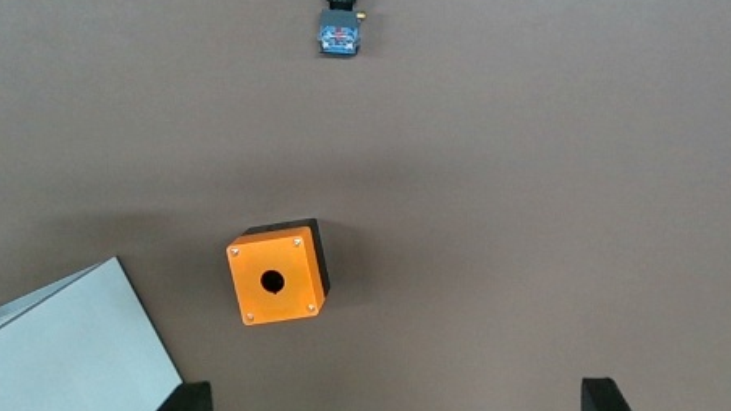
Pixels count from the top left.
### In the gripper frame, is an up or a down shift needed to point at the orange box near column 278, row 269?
Down.

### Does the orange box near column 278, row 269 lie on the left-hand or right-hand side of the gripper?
Left.

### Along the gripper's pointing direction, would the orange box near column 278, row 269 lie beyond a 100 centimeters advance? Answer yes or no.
No.

